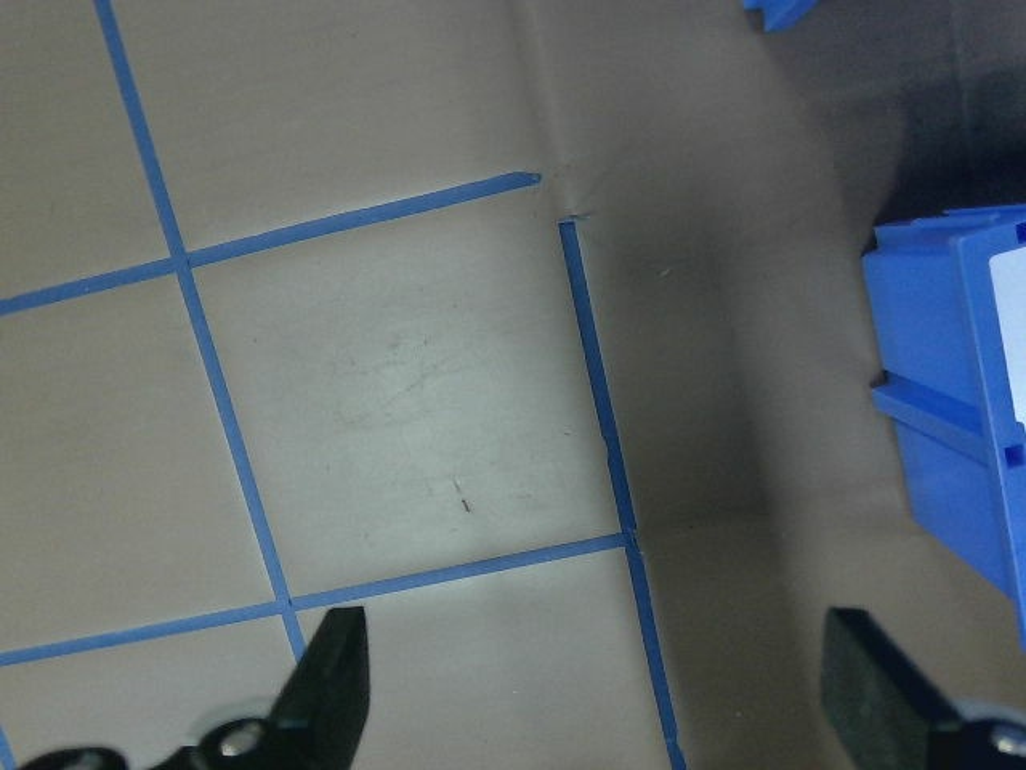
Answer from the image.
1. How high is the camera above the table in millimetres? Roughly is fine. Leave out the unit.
462
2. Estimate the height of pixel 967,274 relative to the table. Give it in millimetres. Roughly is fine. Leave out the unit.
123
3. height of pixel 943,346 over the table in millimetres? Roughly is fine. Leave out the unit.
80
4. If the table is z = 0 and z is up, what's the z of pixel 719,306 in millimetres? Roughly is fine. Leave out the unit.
0
